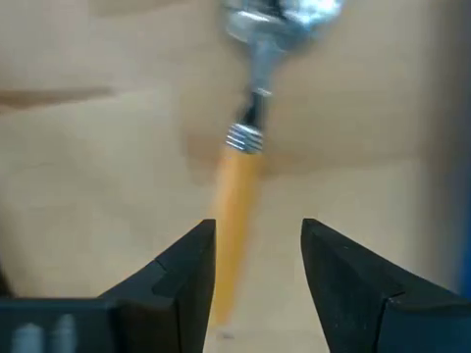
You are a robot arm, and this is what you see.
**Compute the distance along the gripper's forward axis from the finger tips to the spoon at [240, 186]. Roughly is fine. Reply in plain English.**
Measured along the approach axis, the fingertips are short of the spoon at [240, 186] by 0.03 m.

